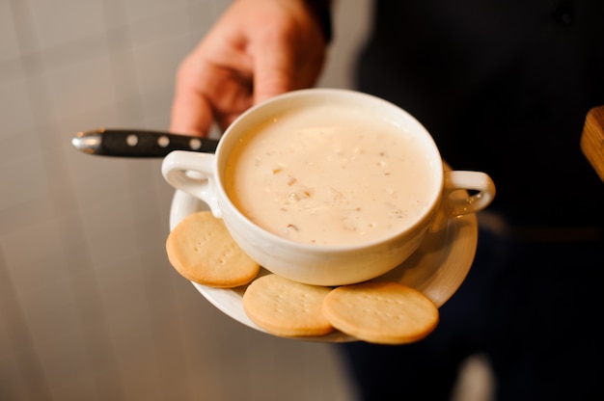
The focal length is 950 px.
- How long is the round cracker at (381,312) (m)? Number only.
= 0.057
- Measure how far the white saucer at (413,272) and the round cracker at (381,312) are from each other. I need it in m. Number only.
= 0.044
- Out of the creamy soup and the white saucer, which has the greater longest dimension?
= white saucer
